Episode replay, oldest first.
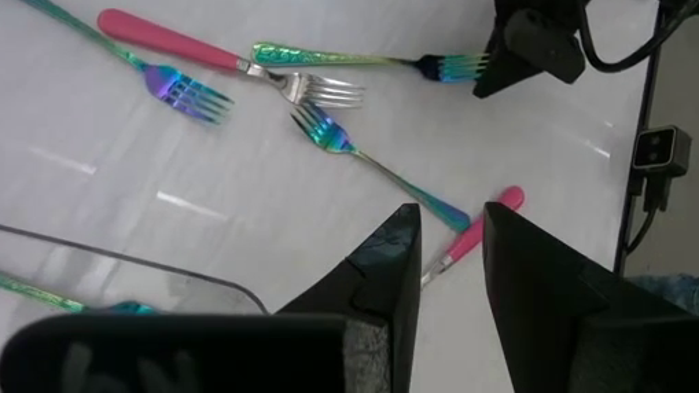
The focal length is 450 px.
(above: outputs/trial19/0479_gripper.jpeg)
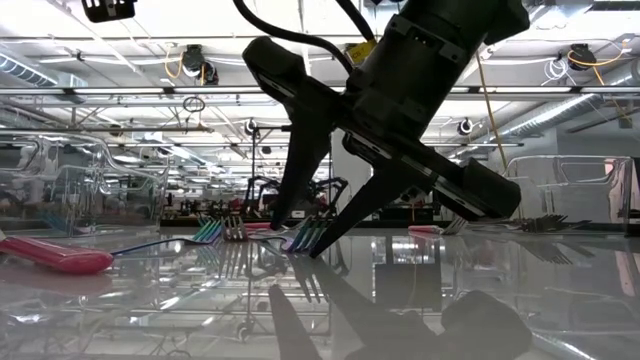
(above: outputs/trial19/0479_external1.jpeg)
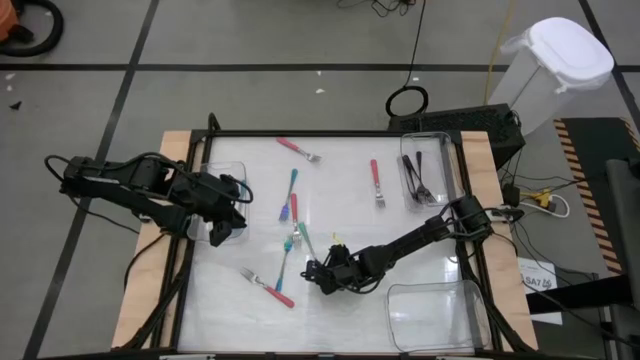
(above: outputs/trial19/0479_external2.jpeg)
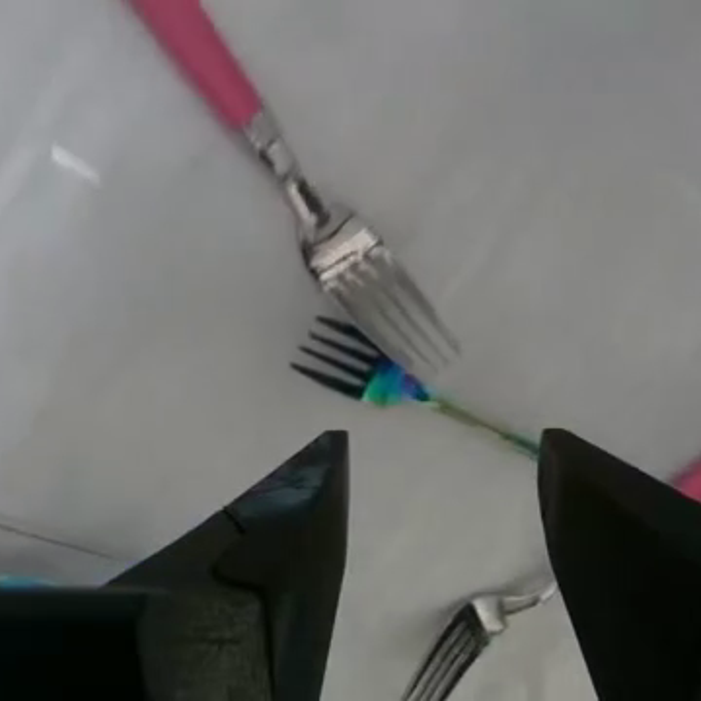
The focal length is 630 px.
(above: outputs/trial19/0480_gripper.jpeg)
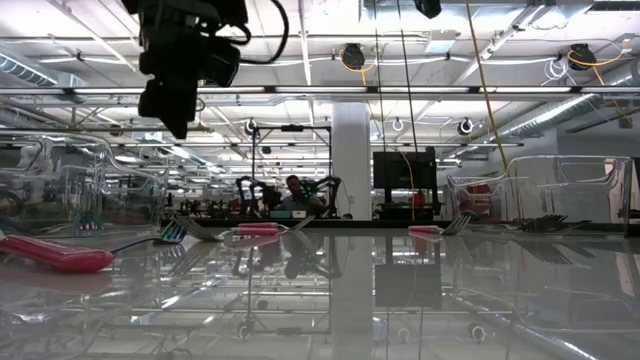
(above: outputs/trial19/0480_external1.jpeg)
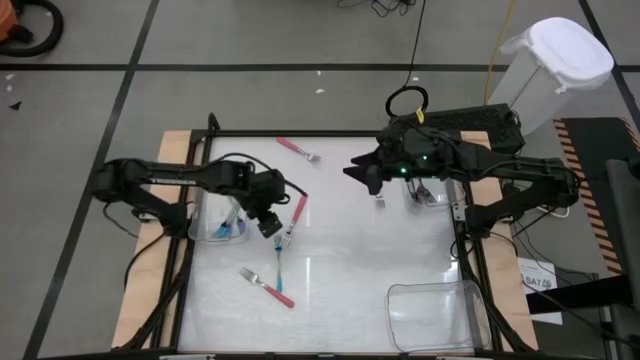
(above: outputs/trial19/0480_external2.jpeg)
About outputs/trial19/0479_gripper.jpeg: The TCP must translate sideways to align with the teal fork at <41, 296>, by 9.2 inches left.
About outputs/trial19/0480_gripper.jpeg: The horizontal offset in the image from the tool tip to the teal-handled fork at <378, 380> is 0.4 inches left.
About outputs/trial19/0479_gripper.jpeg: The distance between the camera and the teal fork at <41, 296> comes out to 10.6 inches.
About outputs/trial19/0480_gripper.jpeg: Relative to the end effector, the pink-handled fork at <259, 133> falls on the left.
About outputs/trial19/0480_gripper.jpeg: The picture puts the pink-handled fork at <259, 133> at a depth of 7.6 inches.
